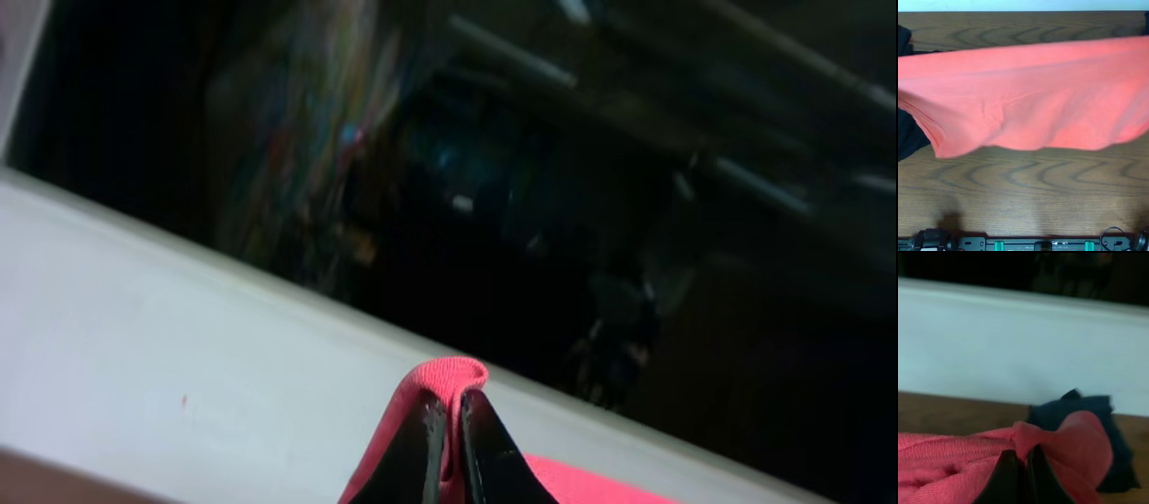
- measured depth of the spot at pixel [493, 207]: 78.5 centimetres
- the spot at pixel [386, 202] depth: 76.0 centimetres
- camera-to-spot at pixel [512, 229] distance: 79.2 centimetres
- distance from the spot at pixel [386, 202] to the spot at pixel [471, 23]: 32.0 centimetres
- the spot at pixel [493, 207] / the spot at pixel [445, 166] distance: 10.8 centimetres
- the spot at pixel [338, 173] distance from viewpoint: 74.6 centimetres
- straight-line distance the spot at pixel [512, 229] to the spot at pixel [273, 206]: 40.2 centimetres
